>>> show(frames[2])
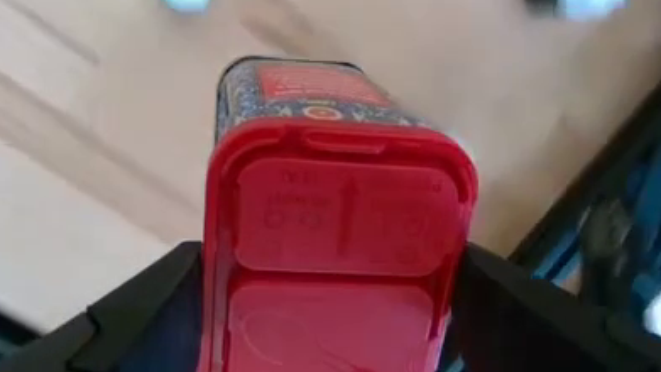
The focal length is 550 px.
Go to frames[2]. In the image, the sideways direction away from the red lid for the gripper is right.
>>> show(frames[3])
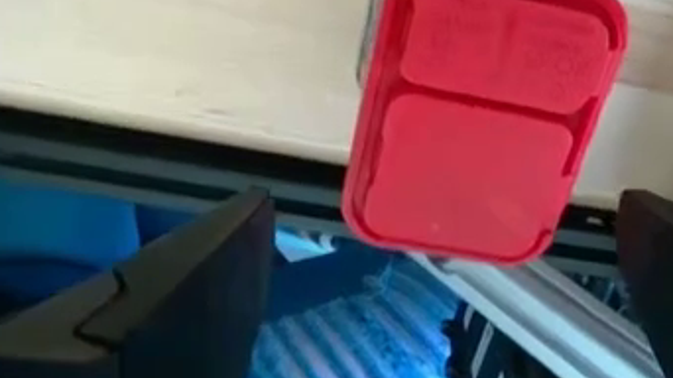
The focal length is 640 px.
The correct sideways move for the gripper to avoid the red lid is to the left.
